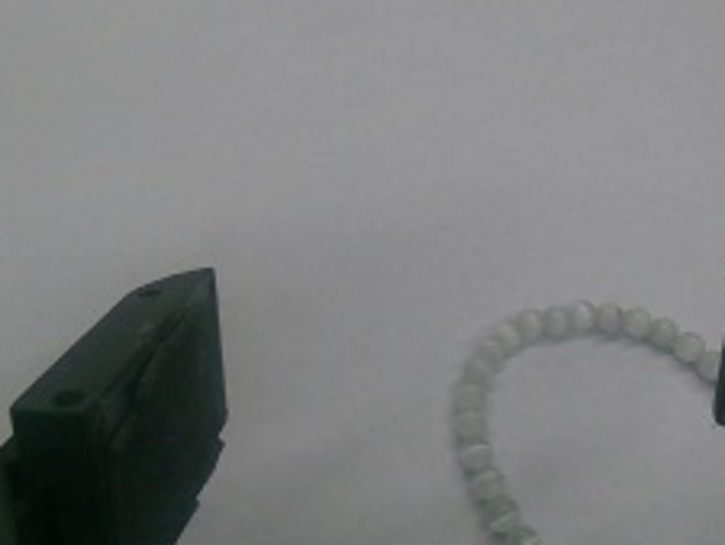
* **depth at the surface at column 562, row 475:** 12.4 centimeters
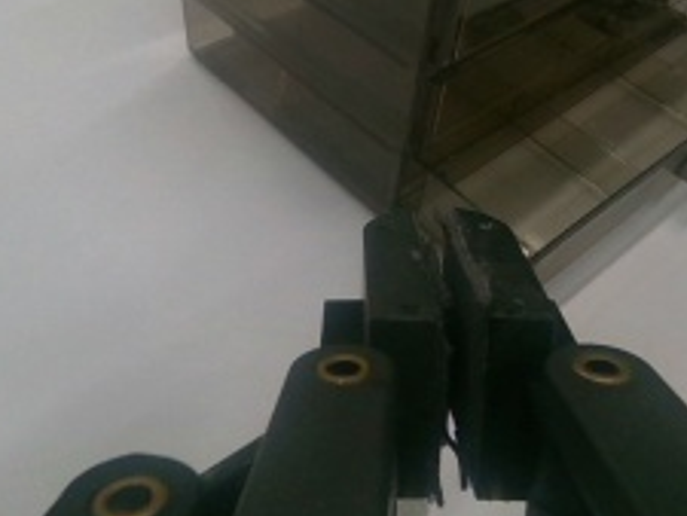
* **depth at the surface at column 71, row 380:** 20.1 centimeters
